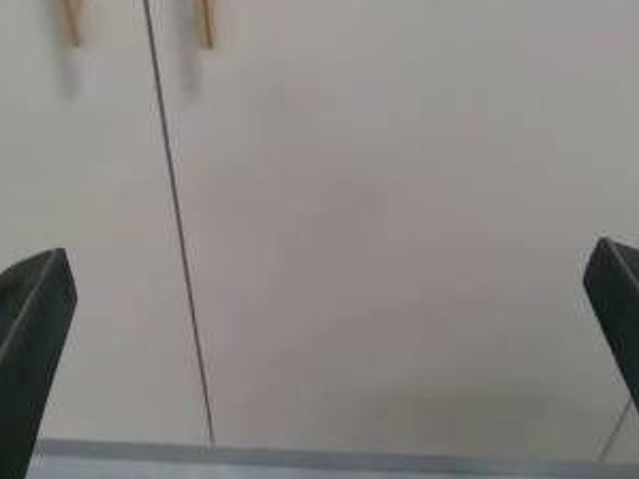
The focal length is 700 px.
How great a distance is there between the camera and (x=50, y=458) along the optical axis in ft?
2.639

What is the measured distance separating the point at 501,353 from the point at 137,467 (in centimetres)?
46.0

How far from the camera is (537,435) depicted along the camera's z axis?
2.206 feet

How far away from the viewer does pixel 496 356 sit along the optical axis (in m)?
0.595

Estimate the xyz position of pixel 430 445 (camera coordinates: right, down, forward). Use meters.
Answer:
(0.111, 0.208, 0.691)

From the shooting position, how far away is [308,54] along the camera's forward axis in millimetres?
421

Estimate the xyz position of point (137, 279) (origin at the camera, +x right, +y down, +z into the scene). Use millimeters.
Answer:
(-145, 31, 544)

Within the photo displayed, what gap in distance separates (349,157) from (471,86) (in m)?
0.088

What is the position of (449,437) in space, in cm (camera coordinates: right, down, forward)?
(12.8, 19.5, 67.8)

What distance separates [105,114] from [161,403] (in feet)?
1.029

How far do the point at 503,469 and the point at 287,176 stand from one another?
51.0 centimetres

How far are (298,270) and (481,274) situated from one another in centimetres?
13.9

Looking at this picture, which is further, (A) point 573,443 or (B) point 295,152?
(A) point 573,443

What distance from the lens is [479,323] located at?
1.868 feet

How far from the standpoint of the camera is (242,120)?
0.451 metres

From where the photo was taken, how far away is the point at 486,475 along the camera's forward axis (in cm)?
80.5

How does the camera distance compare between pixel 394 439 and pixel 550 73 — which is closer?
pixel 550 73

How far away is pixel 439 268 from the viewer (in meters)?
0.531

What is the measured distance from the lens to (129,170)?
0.476m

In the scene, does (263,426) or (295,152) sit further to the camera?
(263,426)

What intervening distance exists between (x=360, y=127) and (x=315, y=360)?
0.237m
